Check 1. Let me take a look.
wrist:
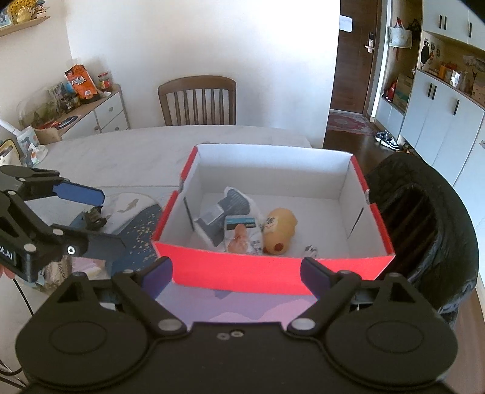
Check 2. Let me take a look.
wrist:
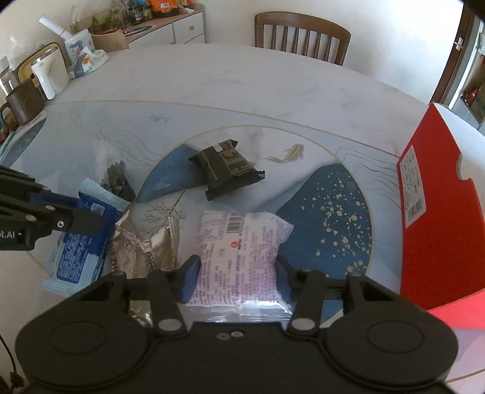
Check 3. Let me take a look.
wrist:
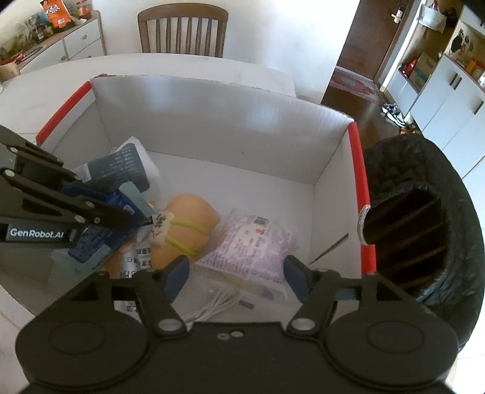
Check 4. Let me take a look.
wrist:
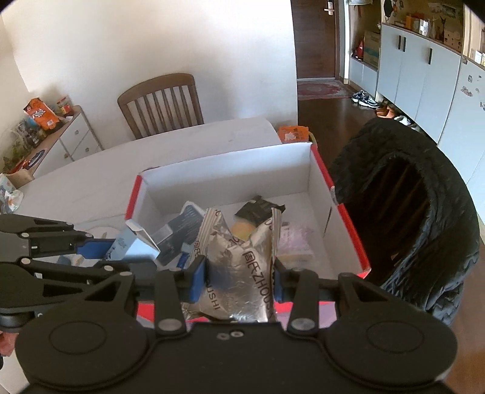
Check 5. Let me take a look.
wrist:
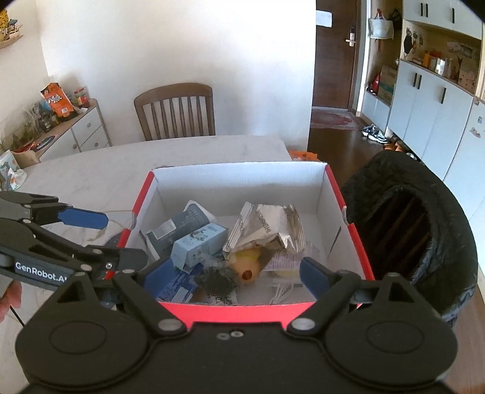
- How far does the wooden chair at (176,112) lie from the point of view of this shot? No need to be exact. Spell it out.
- One hundred twenty centimetres
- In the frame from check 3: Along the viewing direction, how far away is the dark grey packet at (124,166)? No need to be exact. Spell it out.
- Eighteen centimetres
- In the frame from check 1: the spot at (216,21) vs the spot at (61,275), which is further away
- The spot at (216,21)
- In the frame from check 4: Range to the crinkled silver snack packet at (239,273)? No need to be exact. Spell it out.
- Twelve centimetres
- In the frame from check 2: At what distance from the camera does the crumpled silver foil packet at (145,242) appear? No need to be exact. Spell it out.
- Fifteen centimetres
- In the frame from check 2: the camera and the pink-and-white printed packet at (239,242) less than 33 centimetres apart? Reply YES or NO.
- YES
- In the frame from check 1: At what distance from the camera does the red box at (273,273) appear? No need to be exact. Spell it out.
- Twenty-four centimetres
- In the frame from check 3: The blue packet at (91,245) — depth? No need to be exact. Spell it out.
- Sixteen centimetres
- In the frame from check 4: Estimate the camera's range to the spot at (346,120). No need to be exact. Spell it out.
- One hundred ninety centimetres
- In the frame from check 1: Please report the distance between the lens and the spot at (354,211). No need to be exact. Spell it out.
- Thirty-three centimetres
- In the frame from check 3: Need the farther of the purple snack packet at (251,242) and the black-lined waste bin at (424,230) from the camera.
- The black-lined waste bin
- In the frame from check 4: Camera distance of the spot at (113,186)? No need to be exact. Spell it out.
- Fifty-one centimetres
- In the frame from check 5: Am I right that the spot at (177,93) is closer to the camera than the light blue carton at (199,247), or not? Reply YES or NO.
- NO
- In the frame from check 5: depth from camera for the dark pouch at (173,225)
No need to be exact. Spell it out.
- Thirty-one centimetres
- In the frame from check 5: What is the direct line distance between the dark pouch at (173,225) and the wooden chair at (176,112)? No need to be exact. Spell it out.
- One hundred nine centimetres
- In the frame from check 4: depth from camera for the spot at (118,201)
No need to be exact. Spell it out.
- Forty-seven centimetres
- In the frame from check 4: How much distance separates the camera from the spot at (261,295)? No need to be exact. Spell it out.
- Eleven centimetres
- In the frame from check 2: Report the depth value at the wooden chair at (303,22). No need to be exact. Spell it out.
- Seventy-five centimetres
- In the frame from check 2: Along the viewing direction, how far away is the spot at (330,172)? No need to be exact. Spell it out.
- Twenty-four centimetres
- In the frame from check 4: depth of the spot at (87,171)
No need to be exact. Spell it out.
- Fifty-nine centimetres
